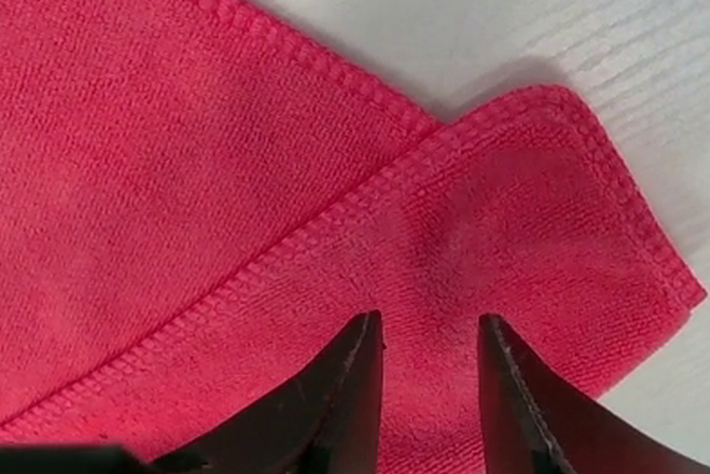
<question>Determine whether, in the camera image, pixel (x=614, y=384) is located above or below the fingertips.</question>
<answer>Below.</answer>
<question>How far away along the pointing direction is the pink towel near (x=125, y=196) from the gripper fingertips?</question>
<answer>3.1 centimeters.</answer>
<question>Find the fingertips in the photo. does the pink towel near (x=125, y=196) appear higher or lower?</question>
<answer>Higher.</answer>
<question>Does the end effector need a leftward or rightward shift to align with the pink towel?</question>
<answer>Left.</answer>
